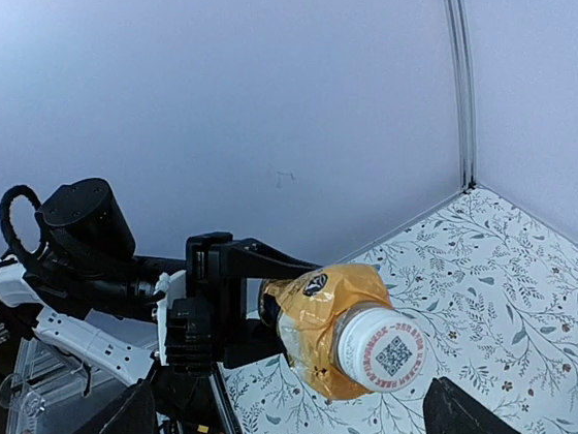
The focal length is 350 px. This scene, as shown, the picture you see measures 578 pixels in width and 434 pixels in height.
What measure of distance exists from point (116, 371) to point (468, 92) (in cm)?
84.5

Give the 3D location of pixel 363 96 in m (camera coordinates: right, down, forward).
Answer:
(0.139, -0.224, 0.619)

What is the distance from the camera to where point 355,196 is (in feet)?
2.36

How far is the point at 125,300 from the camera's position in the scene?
0.841ft

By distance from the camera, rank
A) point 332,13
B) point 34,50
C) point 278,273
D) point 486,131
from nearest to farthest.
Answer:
point 278,273 → point 34,50 → point 332,13 → point 486,131

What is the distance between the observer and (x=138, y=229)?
57.1 centimetres

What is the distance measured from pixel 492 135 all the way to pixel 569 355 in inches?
19.11

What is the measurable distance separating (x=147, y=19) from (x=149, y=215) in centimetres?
31.9

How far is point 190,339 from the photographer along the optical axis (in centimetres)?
16.4

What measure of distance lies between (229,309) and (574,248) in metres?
0.67

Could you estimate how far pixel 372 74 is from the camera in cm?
60.5

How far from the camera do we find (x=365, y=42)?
1.864ft

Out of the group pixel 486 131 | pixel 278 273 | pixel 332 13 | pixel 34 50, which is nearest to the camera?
pixel 278 273

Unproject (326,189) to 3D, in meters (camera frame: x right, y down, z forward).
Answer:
(0.074, -0.053, 0.684)

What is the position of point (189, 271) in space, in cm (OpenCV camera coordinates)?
(-7.0, 3.8, 23.8)

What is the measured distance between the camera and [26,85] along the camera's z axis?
0.39 meters

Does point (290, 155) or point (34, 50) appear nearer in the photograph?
point (34, 50)

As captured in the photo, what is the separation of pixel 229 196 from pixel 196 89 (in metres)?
0.20

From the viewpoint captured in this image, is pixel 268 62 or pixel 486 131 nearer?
pixel 268 62

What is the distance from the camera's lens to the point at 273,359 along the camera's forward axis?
578 millimetres

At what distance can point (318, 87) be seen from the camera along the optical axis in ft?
1.90

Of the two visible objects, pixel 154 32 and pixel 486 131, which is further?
pixel 486 131

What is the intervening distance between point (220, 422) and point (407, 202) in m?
0.60
